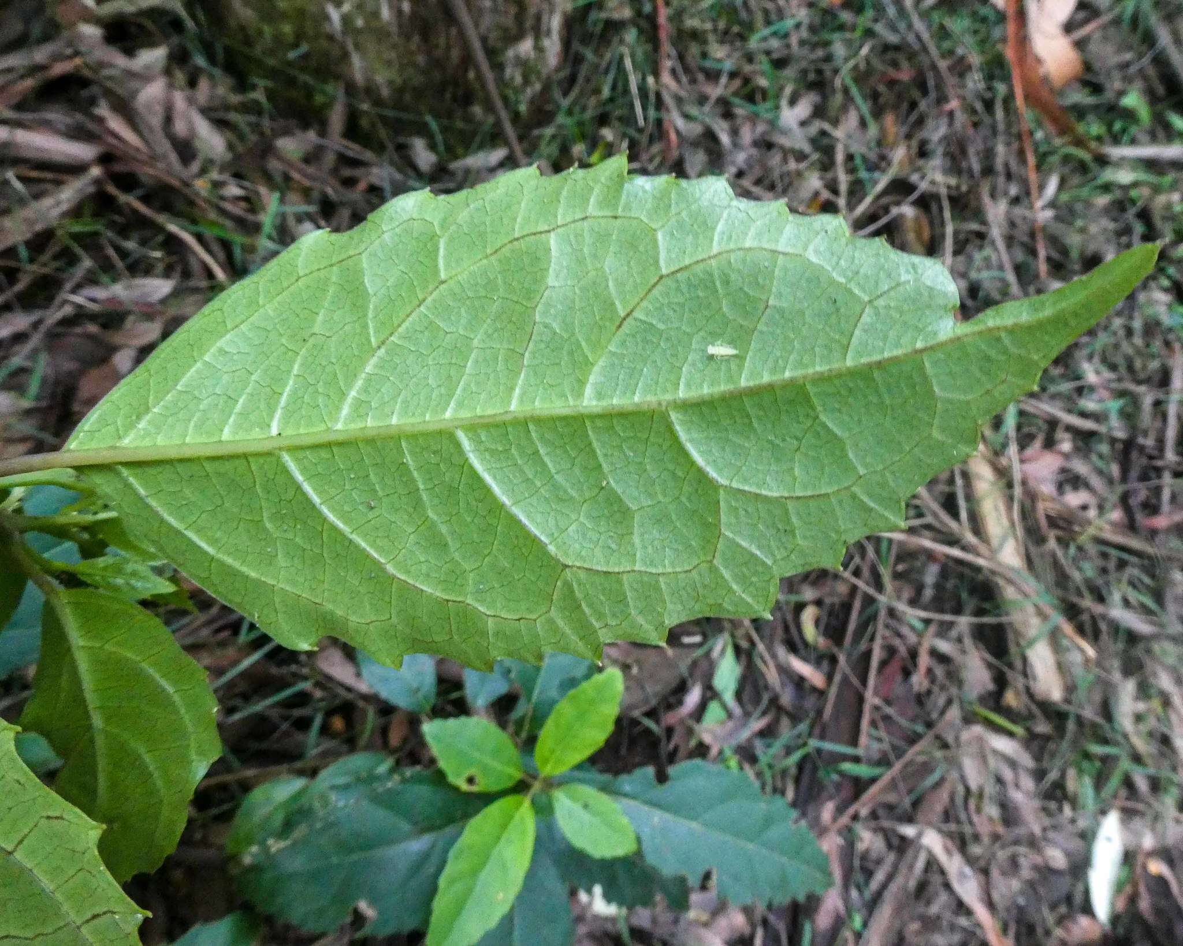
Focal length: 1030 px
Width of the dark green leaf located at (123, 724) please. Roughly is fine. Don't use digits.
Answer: Four centimetres.
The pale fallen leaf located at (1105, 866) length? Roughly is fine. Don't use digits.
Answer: Six centimetres.
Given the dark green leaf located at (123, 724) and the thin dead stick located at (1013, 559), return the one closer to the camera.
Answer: The dark green leaf.
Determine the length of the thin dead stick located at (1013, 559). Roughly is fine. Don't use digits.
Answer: Thirteen centimetres.
